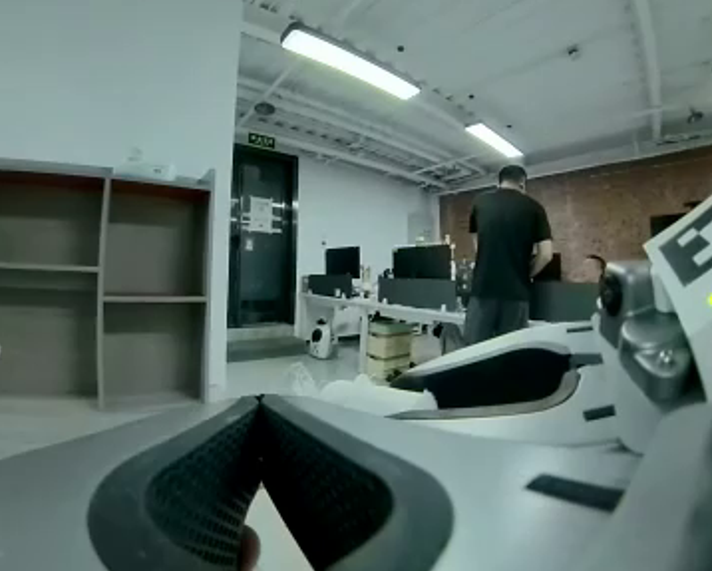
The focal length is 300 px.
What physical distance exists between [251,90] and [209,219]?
7.617 feet

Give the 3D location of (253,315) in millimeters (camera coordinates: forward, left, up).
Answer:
(3560, 1234, -390)

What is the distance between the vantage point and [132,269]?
0.615m

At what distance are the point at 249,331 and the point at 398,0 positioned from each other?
11.520 ft

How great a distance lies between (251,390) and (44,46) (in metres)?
2.582

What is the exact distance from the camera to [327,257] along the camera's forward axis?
12.055ft

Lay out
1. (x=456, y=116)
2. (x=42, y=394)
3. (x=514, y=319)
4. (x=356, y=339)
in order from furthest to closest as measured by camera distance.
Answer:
(x=356, y=339)
(x=456, y=116)
(x=514, y=319)
(x=42, y=394)

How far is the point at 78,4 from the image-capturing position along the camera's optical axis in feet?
1.280

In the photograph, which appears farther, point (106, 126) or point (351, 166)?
point (351, 166)

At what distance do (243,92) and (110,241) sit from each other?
2410 millimetres

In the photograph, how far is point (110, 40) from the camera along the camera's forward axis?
48.5cm

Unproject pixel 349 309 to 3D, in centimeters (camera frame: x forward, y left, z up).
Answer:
(410.6, 8.7, -31.8)

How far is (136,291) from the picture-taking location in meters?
0.627

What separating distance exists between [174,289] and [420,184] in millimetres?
5152

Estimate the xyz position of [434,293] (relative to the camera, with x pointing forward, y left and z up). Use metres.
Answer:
(2.543, -0.634, -0.067)

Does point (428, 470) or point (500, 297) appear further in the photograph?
point (500, 297)

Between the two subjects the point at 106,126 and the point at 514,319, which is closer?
the point at 106,126

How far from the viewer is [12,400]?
0.385 m

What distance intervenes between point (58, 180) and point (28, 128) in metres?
0.212

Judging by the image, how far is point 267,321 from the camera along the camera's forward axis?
12.063ft

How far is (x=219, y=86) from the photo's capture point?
28.98 inches

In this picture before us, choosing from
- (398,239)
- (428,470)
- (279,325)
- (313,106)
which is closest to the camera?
(428,470)

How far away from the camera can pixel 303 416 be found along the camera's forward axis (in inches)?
3.72
